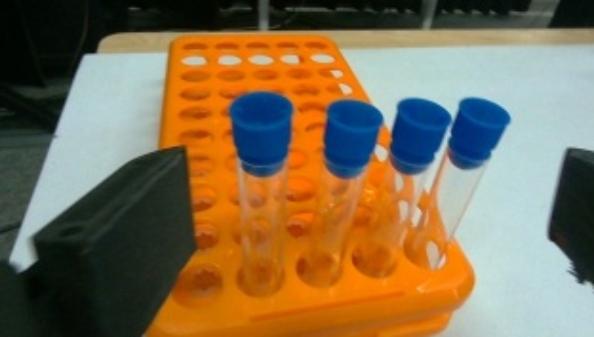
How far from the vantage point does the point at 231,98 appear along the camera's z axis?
264mm

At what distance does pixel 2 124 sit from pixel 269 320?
1491 mm

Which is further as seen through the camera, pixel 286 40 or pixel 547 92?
pixel 547 92

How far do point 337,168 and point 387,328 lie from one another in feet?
0.276

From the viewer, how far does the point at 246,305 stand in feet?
0.487

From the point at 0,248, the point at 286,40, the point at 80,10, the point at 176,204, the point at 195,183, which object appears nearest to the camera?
the point at 176,204

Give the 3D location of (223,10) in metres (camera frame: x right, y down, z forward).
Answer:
(-0.358, -0.783, 2.057)

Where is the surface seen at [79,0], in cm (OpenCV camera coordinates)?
(-64.6, -50.0, 126.8)

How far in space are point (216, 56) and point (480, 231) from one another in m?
0.212

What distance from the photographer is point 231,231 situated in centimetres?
17.4

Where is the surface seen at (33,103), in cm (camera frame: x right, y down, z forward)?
(-74.9, -18.6, 123.9)

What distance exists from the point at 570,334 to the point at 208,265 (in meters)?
0.178

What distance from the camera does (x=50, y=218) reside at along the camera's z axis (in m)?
0.240

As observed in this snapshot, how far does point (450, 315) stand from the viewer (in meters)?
0.175

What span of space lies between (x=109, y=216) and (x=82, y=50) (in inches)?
57.96

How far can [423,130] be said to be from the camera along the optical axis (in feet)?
0.374

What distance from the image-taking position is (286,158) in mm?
115

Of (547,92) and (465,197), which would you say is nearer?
(465,197)

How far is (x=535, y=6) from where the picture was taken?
2499 mm

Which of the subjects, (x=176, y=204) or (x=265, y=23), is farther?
(x=265, y=23)

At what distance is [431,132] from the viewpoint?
0.114 meters

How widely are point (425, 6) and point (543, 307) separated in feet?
6.029

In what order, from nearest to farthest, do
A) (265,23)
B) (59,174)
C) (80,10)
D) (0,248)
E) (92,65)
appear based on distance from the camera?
(59,174) < (92,65) < (0,248) < (80,10) < (265,23)
